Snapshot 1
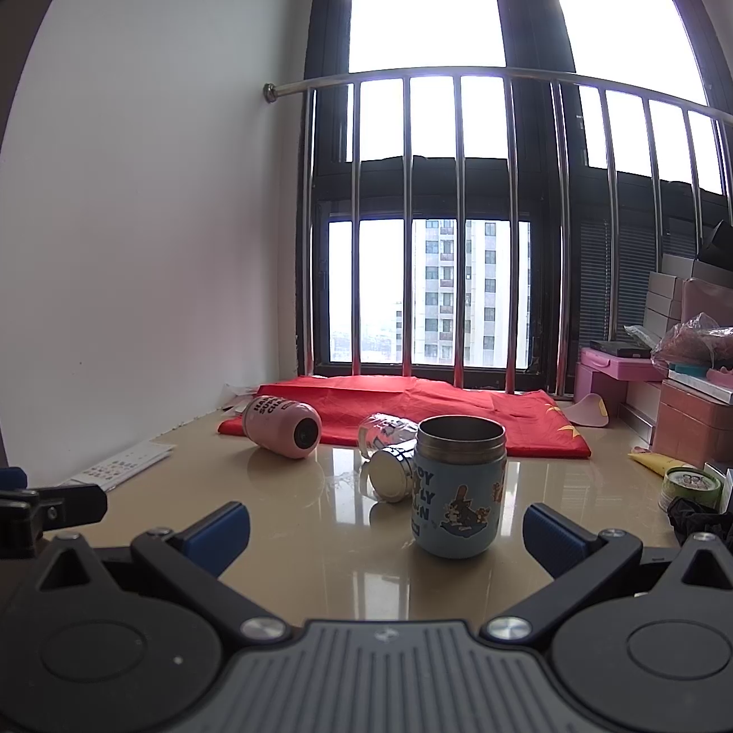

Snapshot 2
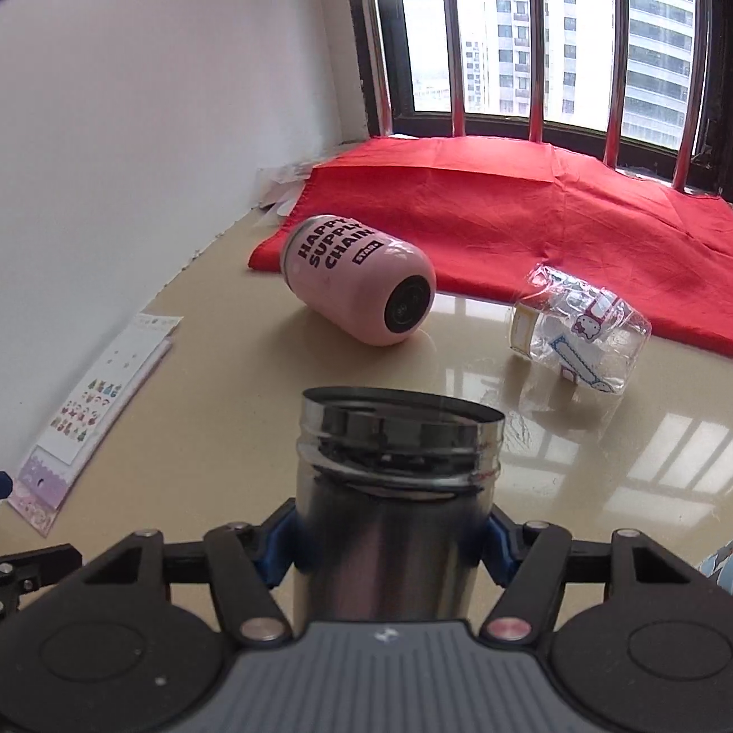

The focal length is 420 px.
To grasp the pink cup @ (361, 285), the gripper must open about 8 cm.
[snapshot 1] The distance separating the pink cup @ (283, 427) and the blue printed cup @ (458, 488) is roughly 32 cm.
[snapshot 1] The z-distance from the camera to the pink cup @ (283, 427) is 58 cm.
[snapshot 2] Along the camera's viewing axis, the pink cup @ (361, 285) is 27 cm out.
